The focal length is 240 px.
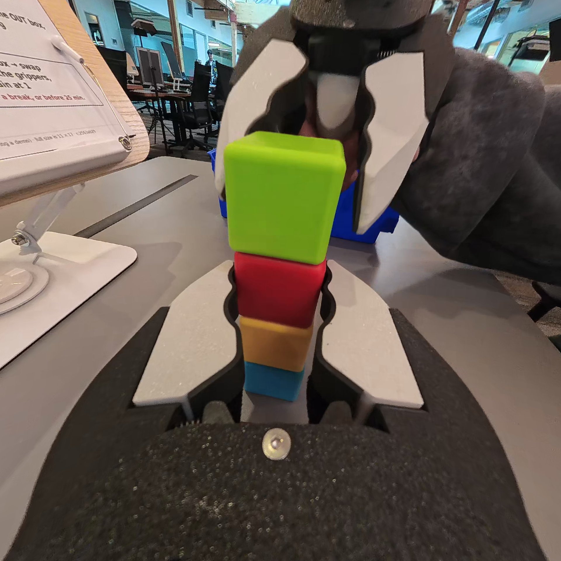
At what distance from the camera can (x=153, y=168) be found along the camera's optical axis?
23.42 inches

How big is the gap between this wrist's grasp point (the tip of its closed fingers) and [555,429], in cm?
25.0

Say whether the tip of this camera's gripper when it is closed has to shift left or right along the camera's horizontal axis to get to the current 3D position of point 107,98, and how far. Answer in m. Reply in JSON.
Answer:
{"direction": "left", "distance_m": 0.170}

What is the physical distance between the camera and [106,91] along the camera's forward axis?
0.238 m

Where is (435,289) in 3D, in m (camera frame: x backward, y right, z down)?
(-0.307, 0.202, 0.012)

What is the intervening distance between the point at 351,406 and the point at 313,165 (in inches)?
2.87

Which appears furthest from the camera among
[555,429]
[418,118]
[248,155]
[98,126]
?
[98,126]

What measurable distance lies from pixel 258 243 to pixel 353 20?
0.415 ft

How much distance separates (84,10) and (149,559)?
334.99 inches

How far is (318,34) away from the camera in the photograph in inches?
4.86

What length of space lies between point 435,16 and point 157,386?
0.671 ft

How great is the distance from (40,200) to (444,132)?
0.398 meters

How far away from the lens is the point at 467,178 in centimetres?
23.0

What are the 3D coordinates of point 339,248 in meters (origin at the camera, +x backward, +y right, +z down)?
(-0.368, 0.093, -0.050)

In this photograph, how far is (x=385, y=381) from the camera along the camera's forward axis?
2.58 inches

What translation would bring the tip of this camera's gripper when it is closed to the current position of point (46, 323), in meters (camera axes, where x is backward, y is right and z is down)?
(-0.065, -0.207, 0.047)

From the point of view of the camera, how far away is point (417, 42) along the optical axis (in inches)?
4.49

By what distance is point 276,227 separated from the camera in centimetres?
9.0

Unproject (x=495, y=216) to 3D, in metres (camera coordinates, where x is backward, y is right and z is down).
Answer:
(-0.271, 0.249, -0.074)

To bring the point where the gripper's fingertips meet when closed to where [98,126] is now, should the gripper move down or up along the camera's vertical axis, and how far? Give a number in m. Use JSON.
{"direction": "up", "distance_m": 0.130}

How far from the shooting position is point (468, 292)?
310mm

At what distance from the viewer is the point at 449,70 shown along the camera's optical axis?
0.346 feet

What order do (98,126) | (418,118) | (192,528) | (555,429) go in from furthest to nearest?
1. (98,126)
2. (555,429)
3. (418,118)
4. (192,528)

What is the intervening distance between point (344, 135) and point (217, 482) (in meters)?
0.187

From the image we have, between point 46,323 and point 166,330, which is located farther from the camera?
point 46,323

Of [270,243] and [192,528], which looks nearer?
[192,528]

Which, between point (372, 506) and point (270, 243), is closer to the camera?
point (372, 506)
